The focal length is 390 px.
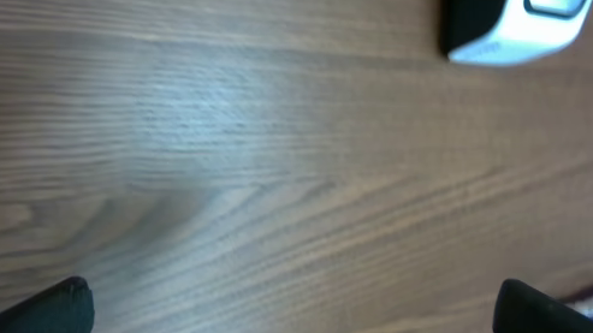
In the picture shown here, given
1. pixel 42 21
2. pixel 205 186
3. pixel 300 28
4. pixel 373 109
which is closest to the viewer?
pixel 42 21

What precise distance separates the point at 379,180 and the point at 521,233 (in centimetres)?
18.8

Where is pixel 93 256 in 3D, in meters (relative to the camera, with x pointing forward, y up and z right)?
(0.216, -0.051, -0.114)

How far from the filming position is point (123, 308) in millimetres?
225

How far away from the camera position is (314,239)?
28.1 cm

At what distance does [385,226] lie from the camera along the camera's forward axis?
0.310 m

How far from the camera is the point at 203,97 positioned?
23.7 cm

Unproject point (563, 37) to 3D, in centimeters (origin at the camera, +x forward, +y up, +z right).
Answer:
(29.3, 9.6, 20.0)

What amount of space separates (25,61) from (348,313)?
0.265 meters

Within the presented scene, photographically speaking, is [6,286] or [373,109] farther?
[373,109]

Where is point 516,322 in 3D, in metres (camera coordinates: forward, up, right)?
(0.088, -0.035, 0.049)

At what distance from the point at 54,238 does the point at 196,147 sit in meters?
0.091

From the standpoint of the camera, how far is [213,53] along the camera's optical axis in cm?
23.7

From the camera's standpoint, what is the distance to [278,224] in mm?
267

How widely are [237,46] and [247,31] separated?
0.038ft

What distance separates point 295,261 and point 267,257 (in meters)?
0.022

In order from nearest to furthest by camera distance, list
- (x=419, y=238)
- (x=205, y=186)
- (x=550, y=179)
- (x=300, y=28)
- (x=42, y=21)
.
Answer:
(x=42, y=21)
(x=205, y=186)
(x=300, y=28)
(x=419, y=238)
(x=550, y=179)

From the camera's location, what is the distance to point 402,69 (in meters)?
0.305

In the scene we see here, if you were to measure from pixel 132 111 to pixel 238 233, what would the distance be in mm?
100

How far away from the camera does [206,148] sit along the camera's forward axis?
24.0 centimetres

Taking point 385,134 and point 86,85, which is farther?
point 385,134

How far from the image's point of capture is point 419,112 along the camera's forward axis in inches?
12.45
